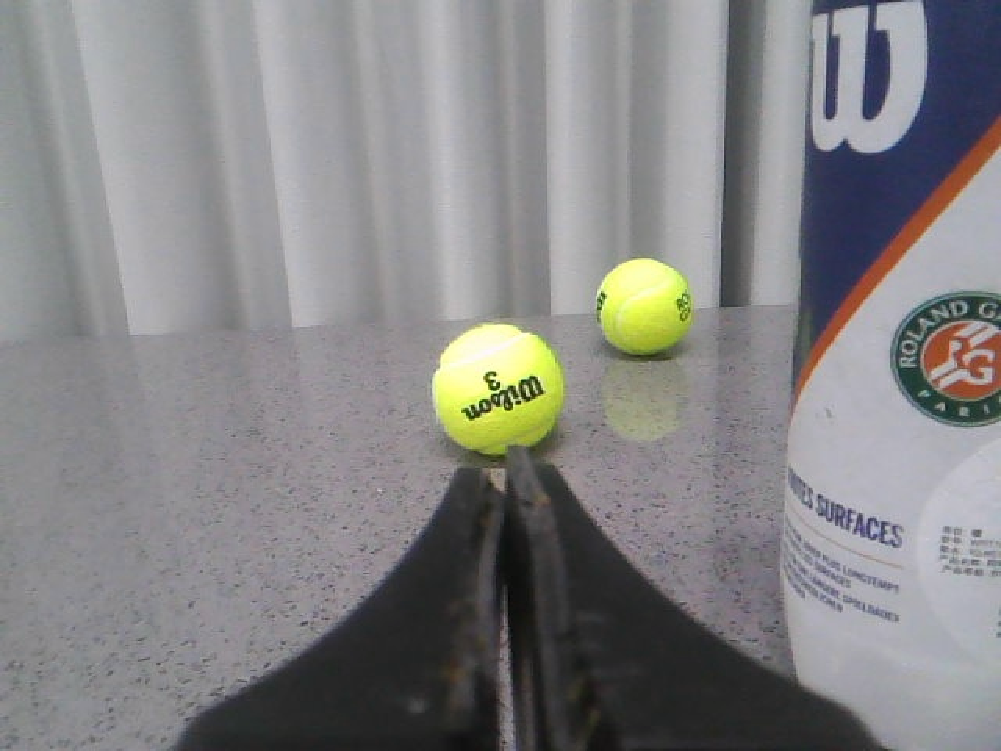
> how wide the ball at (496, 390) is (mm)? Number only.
66
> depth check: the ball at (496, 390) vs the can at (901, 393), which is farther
ball
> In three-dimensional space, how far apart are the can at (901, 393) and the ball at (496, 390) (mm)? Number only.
214
